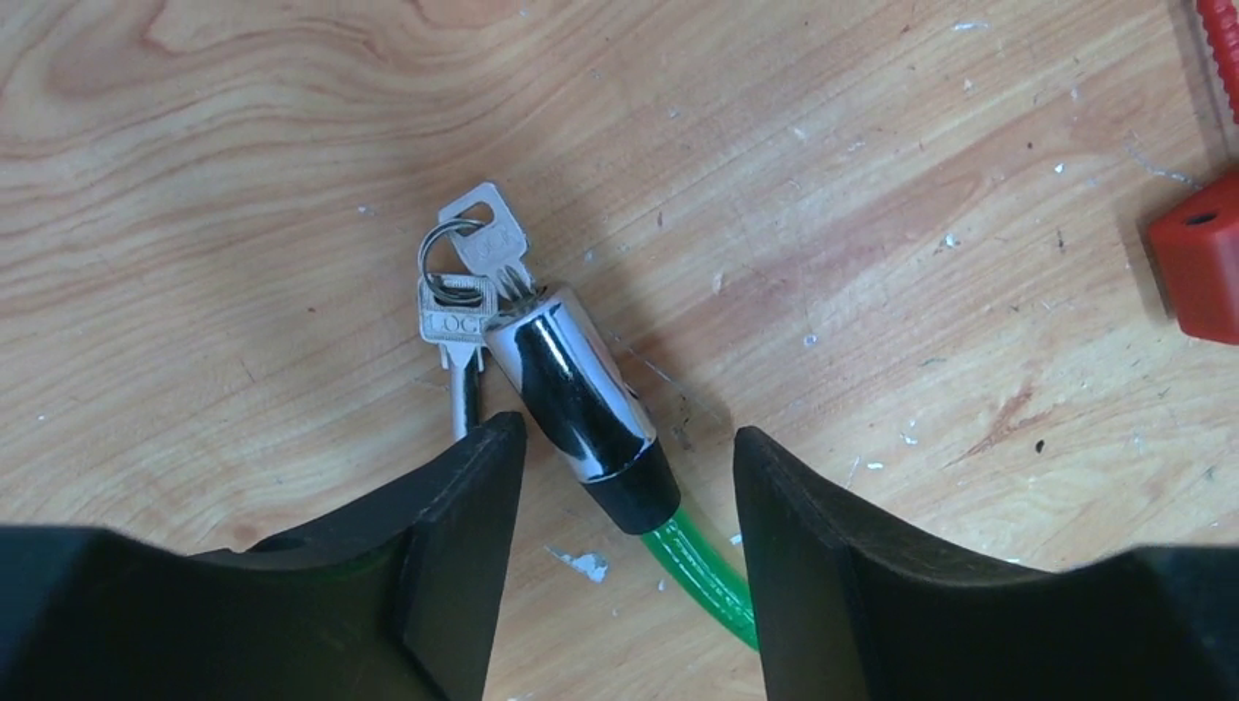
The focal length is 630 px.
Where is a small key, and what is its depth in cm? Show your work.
Pixel: (493, 249)
Endpoints: (462, 197), (524, 298)
Size in pixels = √((524 − 462)² + (298 − 197)²) = 119 px
Actual size ≈ 2.5 cm
Distance from the camera = focal length × actual size / size in pixels = 630 × 2.5 / 119 = 13.2 cm
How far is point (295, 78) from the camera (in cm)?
12.6
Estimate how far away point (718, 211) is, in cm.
14.1
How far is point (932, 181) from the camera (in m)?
0.143
